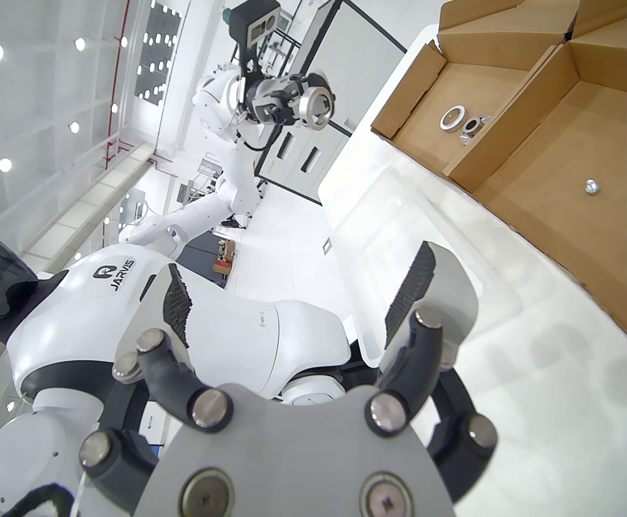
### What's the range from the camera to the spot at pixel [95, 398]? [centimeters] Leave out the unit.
32.3

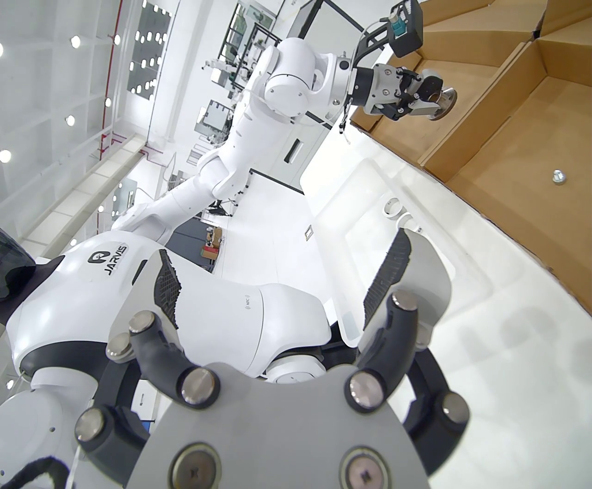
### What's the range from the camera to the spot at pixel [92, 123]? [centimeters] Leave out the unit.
482.4

